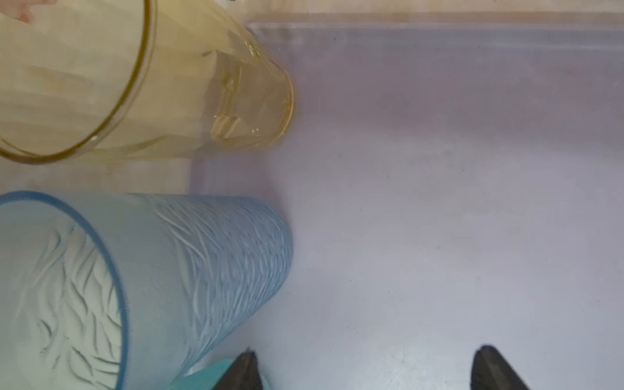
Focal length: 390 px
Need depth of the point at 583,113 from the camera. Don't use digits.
nineteen centimetres
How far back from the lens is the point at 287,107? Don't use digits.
twenty-four centimetres
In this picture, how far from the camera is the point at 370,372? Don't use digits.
twenty-four centimetres
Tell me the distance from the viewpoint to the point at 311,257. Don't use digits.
twenty-five centimetres
